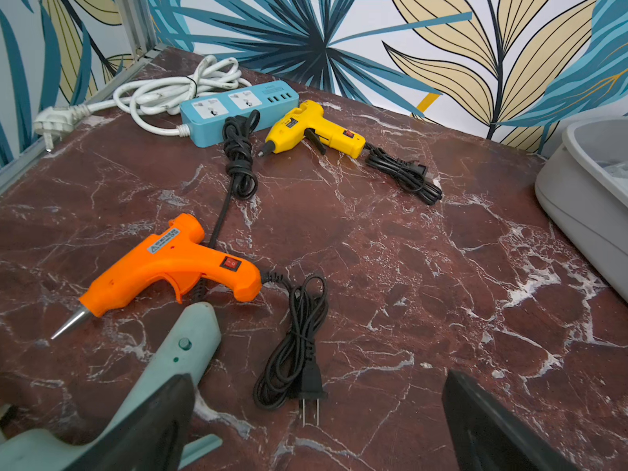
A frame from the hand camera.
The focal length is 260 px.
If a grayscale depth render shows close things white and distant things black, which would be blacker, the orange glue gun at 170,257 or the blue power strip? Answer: The blue power strip
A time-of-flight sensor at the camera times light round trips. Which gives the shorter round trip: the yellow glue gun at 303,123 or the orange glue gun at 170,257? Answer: The orange glue gun
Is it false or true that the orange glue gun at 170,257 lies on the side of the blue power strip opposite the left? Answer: False
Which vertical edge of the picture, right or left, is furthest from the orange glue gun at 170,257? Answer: Right
